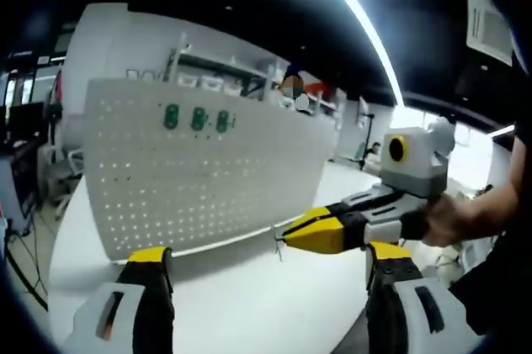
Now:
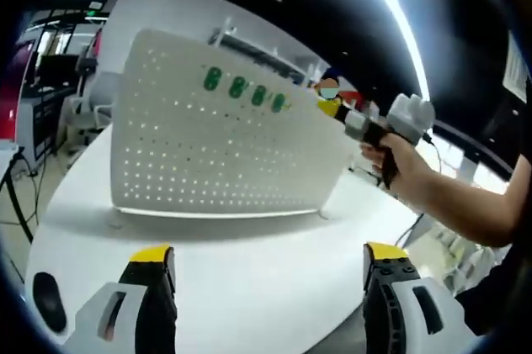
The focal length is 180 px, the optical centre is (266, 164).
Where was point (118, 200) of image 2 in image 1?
[112, 254]
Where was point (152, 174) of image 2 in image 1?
[137, 224]
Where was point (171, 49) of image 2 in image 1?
[123, 94]
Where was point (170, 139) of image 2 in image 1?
[145, 186]
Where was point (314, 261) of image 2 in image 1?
[315, 267]
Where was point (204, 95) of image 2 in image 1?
[167, 134]
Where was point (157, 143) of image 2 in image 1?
[134, 193]
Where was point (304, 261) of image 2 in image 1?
[305, 269]
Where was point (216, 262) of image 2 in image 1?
[221, 293]
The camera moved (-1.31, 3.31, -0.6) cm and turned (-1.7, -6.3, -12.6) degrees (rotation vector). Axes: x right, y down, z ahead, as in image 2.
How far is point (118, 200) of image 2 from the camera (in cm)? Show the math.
In image 1: (112, 254)
Lens distortion: too large to triangulate
Estimated depth ≈ 28.2 cm
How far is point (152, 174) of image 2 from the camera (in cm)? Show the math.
In image 1: (137, 224)
Lens distortion: too large to triangulate
Estimated depth ≈ 30.7 cm
